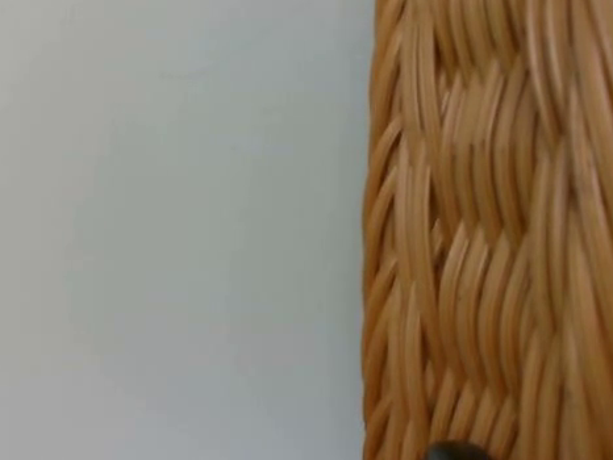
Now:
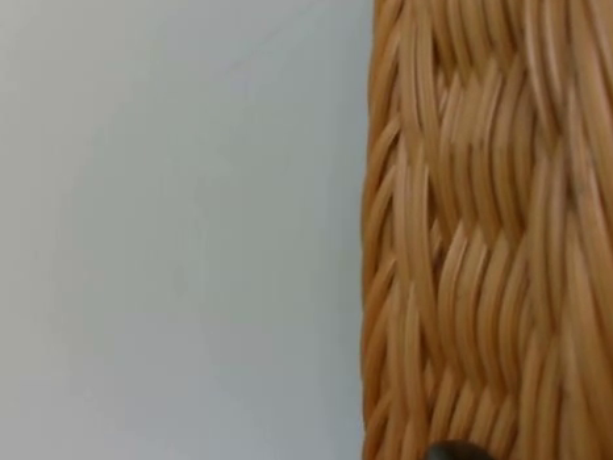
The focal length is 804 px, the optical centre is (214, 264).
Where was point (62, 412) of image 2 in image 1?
[121, 392]
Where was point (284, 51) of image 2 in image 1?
[341, 43]
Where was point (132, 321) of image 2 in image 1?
[189, 305]
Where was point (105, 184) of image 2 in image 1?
[166, 171]
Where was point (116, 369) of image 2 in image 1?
[173, 353]
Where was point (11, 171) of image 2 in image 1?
[76, 156]
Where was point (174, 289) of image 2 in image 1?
[230, 276]
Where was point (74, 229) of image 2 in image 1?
[135, 214]
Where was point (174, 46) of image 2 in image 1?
[234, 37]
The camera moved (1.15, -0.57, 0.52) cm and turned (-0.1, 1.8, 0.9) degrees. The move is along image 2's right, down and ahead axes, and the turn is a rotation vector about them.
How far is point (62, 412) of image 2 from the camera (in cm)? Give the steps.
In image 1: (121, 392)
Lens distortion: small
Corrected for the turn = (121, 392) rotated by (0.1, -1.8, -0.9) degrees = (97, 393)
Shift in x = 97 - 62 = 35 px
Pixels from centre = 97 - 214 = -117 px
Depth = (focal length × move right - pixels from centre × move ahead) / shift = (804 × 1.15 - (-117) × 0.52) / 35 = (924.6 - (-60.84)) / 35 = 985.44 / 35 = 28.2 cm
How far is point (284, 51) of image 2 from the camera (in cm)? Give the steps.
In image 1: (341, 43)
Lens distortion: small
Corrected for the turn = (341, 43) rotated by (0.1, -1.8, -0.9) degrees = (312, 41)
Shift in x = 312 - 284 = 28 px
Pixels from centre = 312 - 214 = 98 px
Depth = (focal length × move right - pixels from centre × move ahead) / shift = (804 × 1.15 - 98 × 0.52) / 28 = (924.6 - 50.96) / 28 = 873.64 / 28 = 31.2 cm
